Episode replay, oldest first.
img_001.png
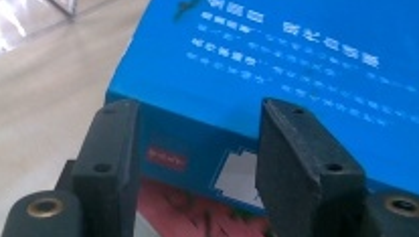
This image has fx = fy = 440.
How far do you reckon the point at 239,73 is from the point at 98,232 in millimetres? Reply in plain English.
Around 63 millimeters.
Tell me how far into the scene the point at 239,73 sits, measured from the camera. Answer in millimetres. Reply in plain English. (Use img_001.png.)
Depth: 119 millimeters.
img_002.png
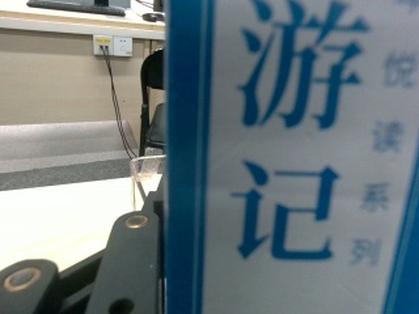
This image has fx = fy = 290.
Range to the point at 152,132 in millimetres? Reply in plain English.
1089 millimeters, roughly.
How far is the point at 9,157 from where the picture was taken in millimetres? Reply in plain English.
Roughly 1384 millimeters.
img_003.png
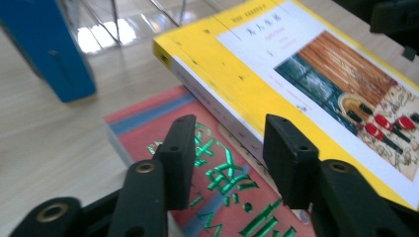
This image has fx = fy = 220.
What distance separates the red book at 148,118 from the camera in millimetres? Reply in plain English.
Roughly 129 millimeters from the viewpoint.
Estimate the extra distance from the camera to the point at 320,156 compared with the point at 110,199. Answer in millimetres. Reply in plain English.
Roughly 58 millimeters farther from the camera.
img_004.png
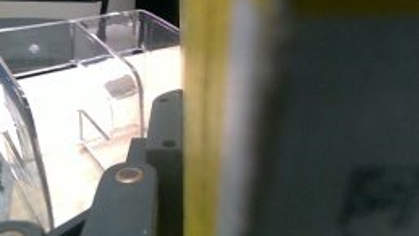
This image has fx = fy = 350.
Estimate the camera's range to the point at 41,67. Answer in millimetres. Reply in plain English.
It's about 316 millimeters away.
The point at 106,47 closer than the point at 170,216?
no
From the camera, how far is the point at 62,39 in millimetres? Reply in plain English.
Maybe 316 millimeters.
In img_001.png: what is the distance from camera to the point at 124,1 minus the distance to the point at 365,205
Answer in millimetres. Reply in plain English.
212 millimeters behind.
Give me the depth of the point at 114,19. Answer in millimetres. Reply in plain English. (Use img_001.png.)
It's about 269 millimeters away.
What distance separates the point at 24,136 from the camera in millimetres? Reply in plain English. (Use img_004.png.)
Close to 236 millimeters.
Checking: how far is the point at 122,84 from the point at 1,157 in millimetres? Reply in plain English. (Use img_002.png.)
roughly 690 millimeters
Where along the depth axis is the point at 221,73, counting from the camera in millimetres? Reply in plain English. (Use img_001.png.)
Estimated at 117 millimeters.
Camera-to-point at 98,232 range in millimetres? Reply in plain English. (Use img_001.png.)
The depth is 71 millimeters.
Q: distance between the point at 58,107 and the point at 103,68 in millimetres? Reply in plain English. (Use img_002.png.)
Estimated: 289 millimeters.
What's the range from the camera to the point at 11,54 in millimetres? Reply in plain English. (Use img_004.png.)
About 293 millimeters from the camera.
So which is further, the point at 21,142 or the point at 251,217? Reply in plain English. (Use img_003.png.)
Looks like the point at 21,142.
